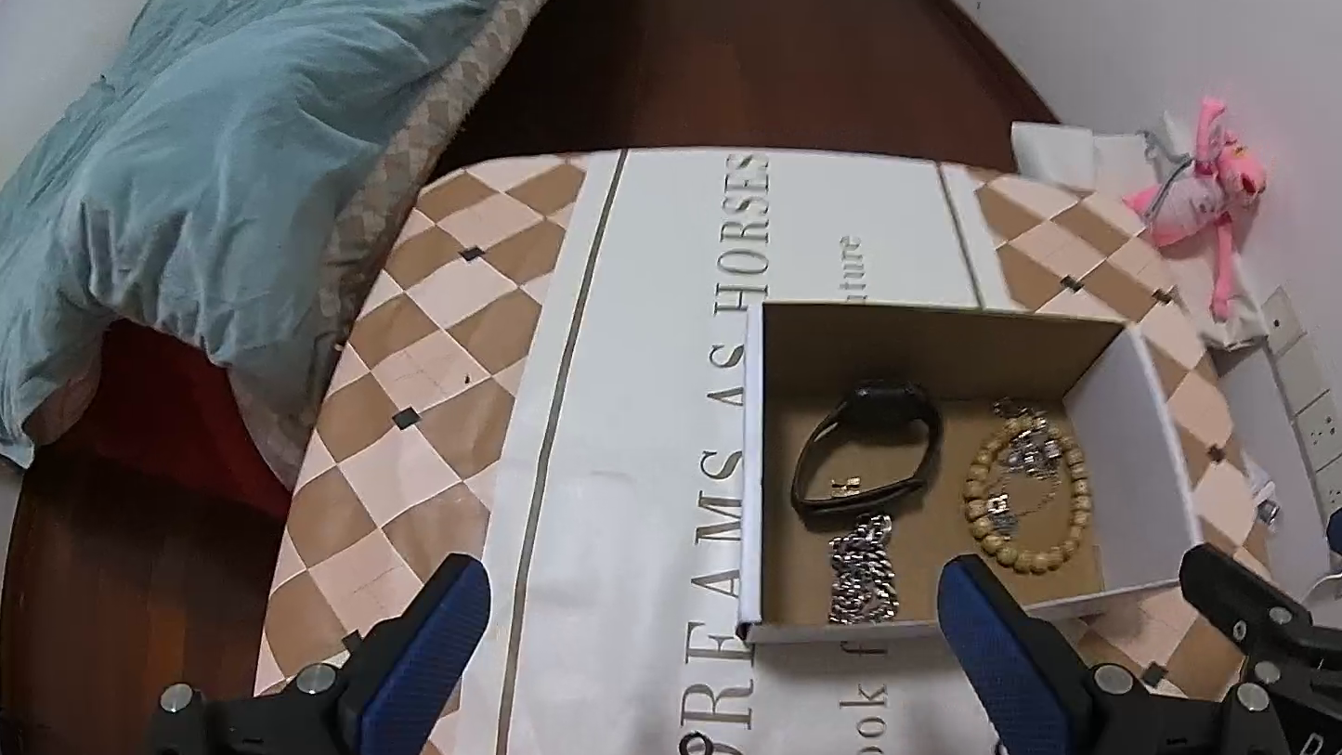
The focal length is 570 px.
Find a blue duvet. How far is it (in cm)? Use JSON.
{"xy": [311, 55], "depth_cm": 29.2}
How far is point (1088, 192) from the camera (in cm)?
36.0
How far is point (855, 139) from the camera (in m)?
1.109
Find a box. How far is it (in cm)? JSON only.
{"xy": [1089, 373], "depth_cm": 23.9}
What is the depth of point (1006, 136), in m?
1.143
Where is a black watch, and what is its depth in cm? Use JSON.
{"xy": [879, 407], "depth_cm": 24.0}
